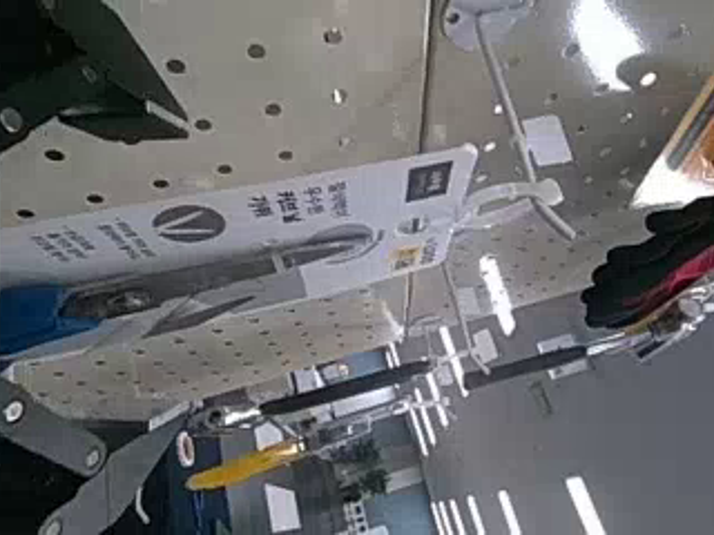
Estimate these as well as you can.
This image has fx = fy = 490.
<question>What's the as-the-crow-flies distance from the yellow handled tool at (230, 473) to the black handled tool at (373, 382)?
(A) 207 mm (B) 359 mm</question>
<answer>A</answer>
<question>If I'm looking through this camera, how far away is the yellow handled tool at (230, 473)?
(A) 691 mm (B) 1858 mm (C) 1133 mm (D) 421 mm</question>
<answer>D</answer>
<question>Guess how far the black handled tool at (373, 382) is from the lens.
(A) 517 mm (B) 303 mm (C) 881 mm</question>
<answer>B</answer>
